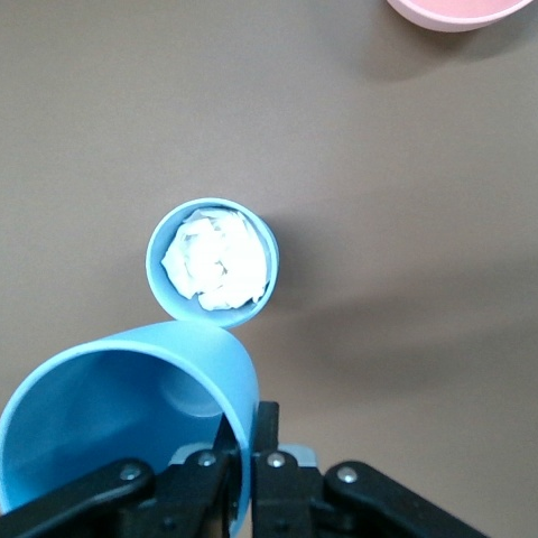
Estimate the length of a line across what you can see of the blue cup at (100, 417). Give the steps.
True span ≈ 7.4 cm
Opposite edges: (6, 407), (254, 434)
Span in the image = √((254 - 6)² + (434 - 407)²) = 249 px
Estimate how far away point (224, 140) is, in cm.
35.2
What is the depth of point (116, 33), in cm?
34.9
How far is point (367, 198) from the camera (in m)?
0.350
